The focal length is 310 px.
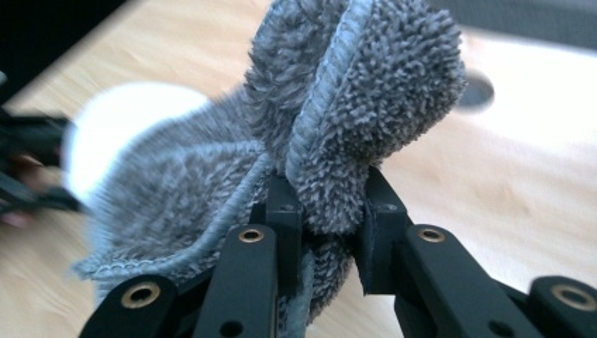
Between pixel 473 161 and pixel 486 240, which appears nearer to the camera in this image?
pixel 486 240

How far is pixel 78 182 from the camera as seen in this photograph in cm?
22.6

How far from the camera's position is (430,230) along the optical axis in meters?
0.072

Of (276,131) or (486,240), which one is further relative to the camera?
(486,240)

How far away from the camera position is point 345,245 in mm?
89

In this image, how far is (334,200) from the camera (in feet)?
0.265

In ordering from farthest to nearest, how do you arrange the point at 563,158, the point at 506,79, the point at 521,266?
the point at 506,79 > the point at 563,158 > the point at 521,266

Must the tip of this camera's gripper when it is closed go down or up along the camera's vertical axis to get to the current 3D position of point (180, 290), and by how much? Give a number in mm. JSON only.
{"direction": "down", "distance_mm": 19}

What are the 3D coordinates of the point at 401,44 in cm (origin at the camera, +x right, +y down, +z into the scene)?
(2.4, -2.8, 7.0)

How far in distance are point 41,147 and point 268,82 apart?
0.298 meters

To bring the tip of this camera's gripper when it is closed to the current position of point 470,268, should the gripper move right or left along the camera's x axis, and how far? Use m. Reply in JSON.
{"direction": "right", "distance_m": 0.025}

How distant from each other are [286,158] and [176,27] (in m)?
0.476

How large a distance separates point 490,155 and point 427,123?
0.228 metres

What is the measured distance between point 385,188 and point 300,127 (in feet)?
0.096

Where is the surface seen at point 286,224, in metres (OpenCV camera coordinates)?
(-0.003, 0.014, 0.075)

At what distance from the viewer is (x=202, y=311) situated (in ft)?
0.162

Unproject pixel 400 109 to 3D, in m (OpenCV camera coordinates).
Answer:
(0.025, -0.014, 0.074)

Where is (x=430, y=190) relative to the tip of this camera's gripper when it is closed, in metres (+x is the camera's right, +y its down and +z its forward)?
(0.103, 0.012, 0.146)

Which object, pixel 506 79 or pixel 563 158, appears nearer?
pixel 563 158

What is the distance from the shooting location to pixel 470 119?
285mm

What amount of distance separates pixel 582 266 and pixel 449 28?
9.24 inches

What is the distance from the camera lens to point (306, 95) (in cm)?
8.0

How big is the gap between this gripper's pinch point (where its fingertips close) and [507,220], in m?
0.198

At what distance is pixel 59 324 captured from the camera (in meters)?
0.267

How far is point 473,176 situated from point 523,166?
0.040 meters

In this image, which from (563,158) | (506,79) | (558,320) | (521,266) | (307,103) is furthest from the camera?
(506,79)

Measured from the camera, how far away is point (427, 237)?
0.230ft
